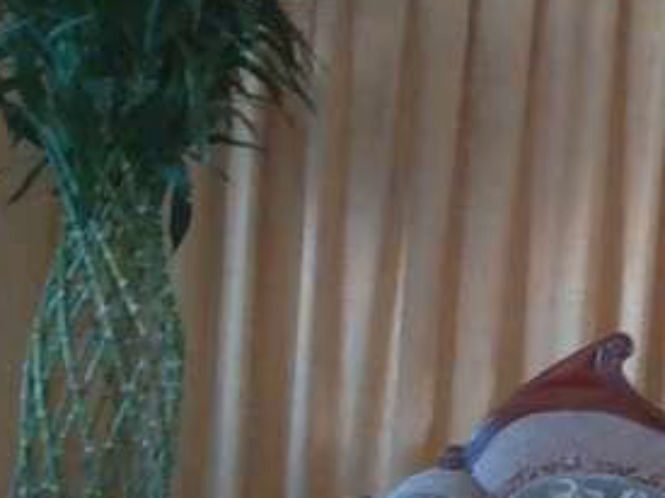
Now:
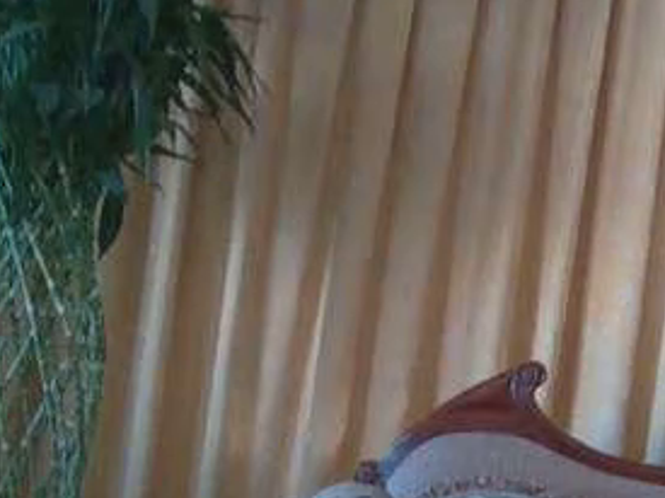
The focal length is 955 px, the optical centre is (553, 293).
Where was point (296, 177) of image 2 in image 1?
[365, 157]
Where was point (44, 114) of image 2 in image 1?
[102, 111]
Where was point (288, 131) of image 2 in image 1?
[355, 110]
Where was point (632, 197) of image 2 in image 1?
out of view
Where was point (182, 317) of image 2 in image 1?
[263, 308]
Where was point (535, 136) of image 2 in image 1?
[609, 95]
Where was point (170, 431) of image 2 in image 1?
[259, 423]
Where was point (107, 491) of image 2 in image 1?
[203, 486]
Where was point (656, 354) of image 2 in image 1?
out of view
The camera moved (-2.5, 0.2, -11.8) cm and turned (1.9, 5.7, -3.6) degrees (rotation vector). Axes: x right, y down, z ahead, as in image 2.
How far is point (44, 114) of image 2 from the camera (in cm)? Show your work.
In image 1: (102, 111)
Lens distortion: small
Without the rotation = (102, 111) rotated by (-1.9, -5.7, 3.6) degrees = (-5, 102)
Parallax in x = -5 - 44 = -49 px
Pixels from centre = -5 - 553 = -558 px
Depth = (focal length * move right - pixels from centre * move ahead) / parallax = (955 * (-2.5) - (-558) * (-11.8)) / (-49) = (-2387.5 - 6584.4) / (-49) = -8971.9 / (-49) = 183.1 cm
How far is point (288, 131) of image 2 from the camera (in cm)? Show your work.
In image 1: (355, 110)
Lens distortion: small
Without the rotation = (355, 110) rotated by (-1.9, -5.7, 3.6) degrees = (266, 123)
Parallax in x = 266 - 288 = -22 px
Pixels from centre = 266 - 553 = -287 px
Depth = (focal length * move right - pixels from centre * move ahead) / parallax = (955 * (-2.5) - (-287) * (-11.8)) / (-22) = (-2387.5 - 3386.6) / (-22) = -5774.1 / (-22) = 262.5 cm
